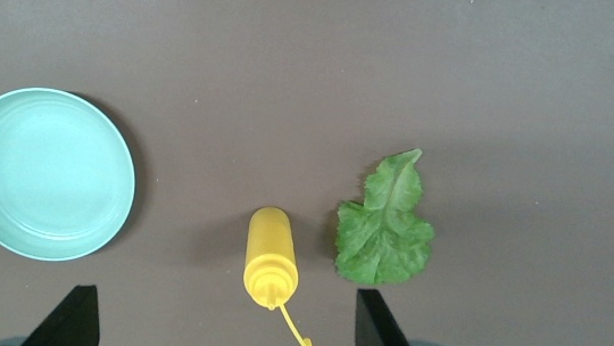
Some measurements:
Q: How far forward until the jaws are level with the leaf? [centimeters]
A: roughly 32.8 cm
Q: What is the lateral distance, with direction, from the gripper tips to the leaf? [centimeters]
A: 15.9 cm right
